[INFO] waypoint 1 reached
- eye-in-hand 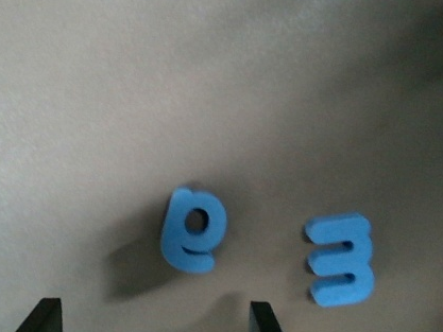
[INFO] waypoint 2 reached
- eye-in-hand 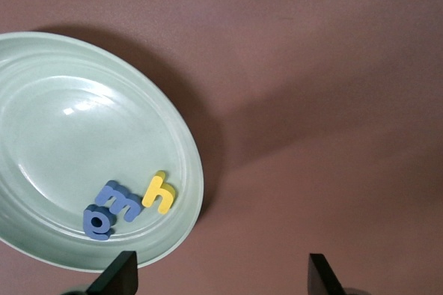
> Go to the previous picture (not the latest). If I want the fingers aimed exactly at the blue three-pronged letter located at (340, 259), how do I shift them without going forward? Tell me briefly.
Translate 7.5 cm to the right and 2.7 cm up.
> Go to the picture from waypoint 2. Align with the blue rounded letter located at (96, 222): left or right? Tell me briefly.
Pretty sure it's left.
